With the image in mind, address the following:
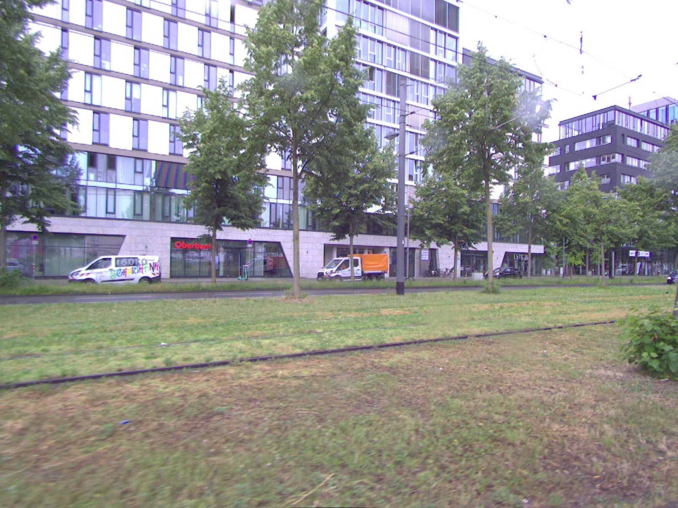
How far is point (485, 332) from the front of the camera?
811cm

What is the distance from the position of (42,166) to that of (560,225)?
38.3 metres

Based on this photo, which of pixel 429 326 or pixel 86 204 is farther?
pixel 86 204

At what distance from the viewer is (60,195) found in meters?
21.1

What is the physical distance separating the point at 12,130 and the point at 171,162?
82.3 ft

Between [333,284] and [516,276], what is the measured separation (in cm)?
1960

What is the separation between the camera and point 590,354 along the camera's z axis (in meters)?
6.51

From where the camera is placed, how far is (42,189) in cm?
2070

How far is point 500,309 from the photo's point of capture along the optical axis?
1177 centimetres

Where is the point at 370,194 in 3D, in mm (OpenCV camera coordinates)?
(2106, -3852, 28295)

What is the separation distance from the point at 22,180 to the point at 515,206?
38.1 m

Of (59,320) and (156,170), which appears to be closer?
(59,320)

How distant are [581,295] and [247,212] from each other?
19828mm

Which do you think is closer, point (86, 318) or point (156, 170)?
point (86, 318)

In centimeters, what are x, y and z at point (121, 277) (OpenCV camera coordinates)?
(-1266, 133, 2411)

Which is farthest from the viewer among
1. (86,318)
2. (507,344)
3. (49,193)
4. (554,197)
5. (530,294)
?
(554,197)

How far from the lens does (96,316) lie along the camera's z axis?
368 inches

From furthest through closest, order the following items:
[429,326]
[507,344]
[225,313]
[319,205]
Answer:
1. [319,205]
2. [225,313]
3. [429,326]
4. [507,344]

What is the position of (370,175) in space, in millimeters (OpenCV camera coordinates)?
(2084, -5004, 27827)

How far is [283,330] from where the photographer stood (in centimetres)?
781

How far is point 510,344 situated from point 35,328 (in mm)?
8508

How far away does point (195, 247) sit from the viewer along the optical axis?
37411 millimetres

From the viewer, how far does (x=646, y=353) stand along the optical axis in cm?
490
